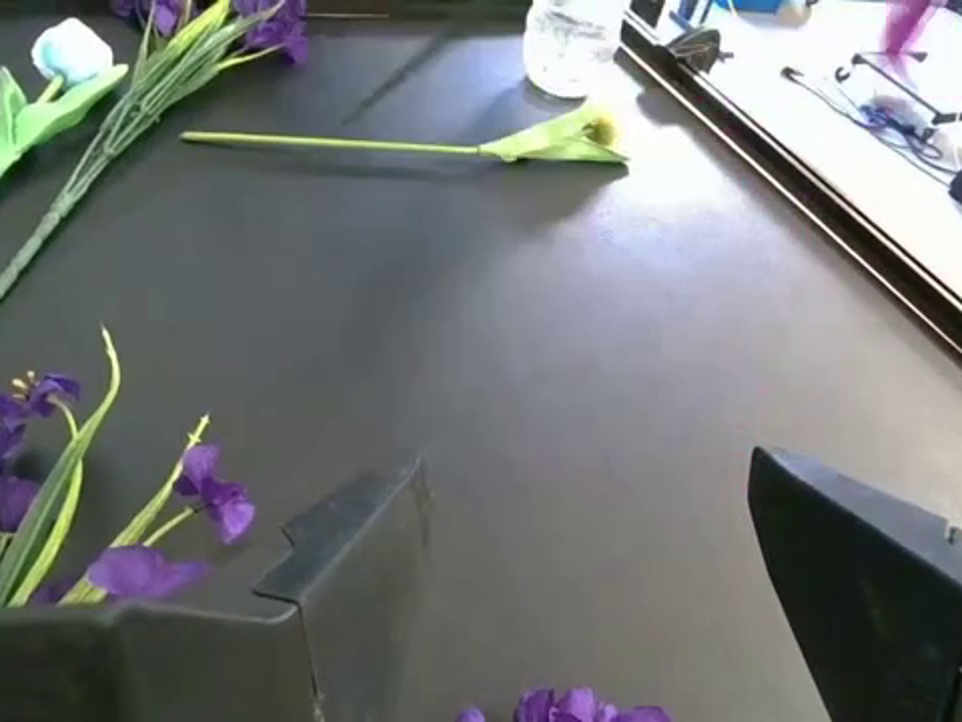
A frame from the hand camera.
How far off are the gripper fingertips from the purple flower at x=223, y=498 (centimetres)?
Around 15.2 centimetres, I'd say.
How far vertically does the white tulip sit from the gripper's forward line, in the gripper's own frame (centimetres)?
About 9.2 centimetres up.
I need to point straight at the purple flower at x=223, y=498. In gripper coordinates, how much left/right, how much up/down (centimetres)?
The gripper should go 11.3 centimetres to the left and 5.8 centimetres down.
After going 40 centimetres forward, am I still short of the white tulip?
Nope
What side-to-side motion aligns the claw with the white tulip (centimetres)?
I'd say 28.0 centimetres to the left.
